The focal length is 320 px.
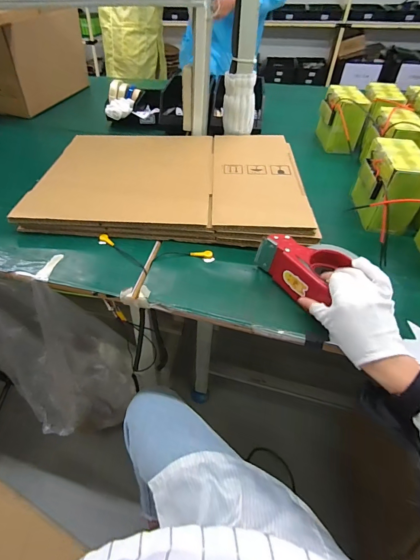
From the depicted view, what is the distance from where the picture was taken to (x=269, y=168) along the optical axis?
734mm

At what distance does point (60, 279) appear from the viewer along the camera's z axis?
54.3 centimetres

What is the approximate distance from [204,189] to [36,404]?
2.187ft

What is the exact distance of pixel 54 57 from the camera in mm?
1041

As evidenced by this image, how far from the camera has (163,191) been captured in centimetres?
68.2

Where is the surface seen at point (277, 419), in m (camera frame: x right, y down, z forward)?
(0.205, 0.423, 1.136)

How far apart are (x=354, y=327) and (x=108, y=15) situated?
189.2 centimetres

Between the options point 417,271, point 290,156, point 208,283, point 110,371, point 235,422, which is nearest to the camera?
point 208,283

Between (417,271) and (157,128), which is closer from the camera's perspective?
(417,271)

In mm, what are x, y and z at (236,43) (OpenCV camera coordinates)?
(67, -590, 713)

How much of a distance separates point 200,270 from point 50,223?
315mm

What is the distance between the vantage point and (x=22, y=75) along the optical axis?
0.941 metres

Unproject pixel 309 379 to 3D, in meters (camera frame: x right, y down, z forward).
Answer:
(0.289, 0.280, 1.059)

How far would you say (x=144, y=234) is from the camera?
0.613 meters

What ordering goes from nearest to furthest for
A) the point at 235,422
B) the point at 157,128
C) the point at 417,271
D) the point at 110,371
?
1. the point at 417,271
2. the point at 157,128
3. the point at 110,371
4. the point at 235,422

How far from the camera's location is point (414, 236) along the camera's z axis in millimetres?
695

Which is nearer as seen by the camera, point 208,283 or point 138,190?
point 208,283

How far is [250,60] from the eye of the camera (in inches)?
28.91

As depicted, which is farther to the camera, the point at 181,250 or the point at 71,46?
the point at 71,46

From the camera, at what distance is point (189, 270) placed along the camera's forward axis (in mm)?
584

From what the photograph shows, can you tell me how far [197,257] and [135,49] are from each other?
5.205 ft

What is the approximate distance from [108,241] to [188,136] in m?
0.458

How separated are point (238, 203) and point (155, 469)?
50.2cm
